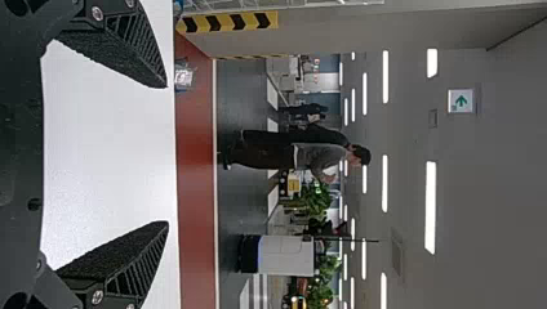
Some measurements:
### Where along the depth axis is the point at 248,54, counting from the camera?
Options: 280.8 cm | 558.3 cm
280.8 cm

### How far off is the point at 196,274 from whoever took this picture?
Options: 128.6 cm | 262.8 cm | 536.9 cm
262.8 cm

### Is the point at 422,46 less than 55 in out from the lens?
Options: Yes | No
No

